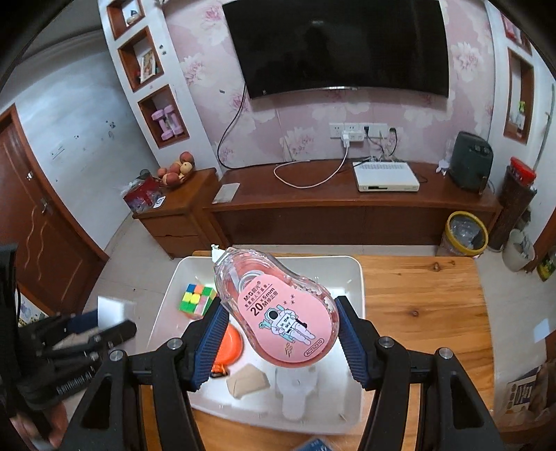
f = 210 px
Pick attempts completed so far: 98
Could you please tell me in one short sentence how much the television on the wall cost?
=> I can't tell the television's price from the photo.
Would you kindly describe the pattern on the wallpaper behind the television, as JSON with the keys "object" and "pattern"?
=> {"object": "wallpaper", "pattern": "floral"}
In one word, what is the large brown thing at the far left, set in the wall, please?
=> Door
Ranking the orange disc at (232, 345) and the yellow bucket at (465, 232) by distance from the camera, which comes out farther?
=> The yellow bucket is further.
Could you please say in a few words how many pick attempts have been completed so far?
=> 98 pick attempts
How far does the white bin at (358, 288) lie from the point of view of this shot? Roughly is fine.
=> Maybe 283 millimetres.
